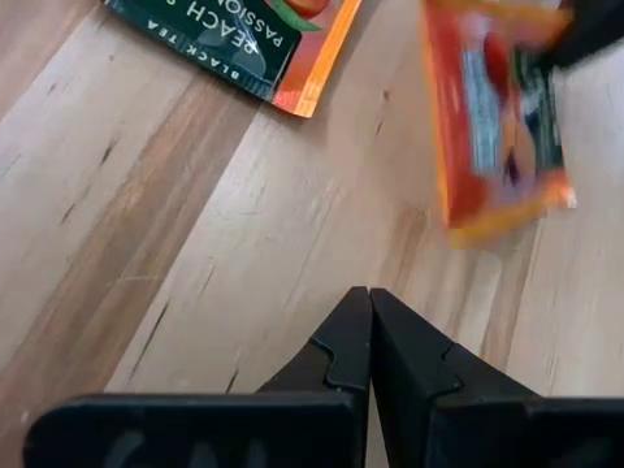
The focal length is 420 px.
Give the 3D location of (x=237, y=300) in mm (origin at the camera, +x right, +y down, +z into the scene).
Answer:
(-15, 14, 87)

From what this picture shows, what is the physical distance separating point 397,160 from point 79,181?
71 millimetres

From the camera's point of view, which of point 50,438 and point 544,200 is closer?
point 50,438

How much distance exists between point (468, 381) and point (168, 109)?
7.9cm

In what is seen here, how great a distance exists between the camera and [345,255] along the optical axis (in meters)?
0.097

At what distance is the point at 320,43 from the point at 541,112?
66 mm

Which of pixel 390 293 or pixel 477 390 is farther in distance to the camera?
pixel 390 293

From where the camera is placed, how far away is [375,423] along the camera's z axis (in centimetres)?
9.5

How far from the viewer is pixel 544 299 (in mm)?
116

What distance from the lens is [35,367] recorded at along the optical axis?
7.5 centimetres

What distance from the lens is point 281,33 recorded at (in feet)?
0.323

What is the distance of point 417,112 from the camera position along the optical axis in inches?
4.37

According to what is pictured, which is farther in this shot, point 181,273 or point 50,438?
point 181,273

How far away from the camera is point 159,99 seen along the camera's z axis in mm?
92

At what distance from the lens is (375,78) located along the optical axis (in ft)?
0.353

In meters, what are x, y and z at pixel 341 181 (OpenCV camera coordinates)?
(0.007, -0.012, 0.100)

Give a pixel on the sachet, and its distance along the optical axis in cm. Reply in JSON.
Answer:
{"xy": [497, 124], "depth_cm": 10.5}

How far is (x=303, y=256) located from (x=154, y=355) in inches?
1.40
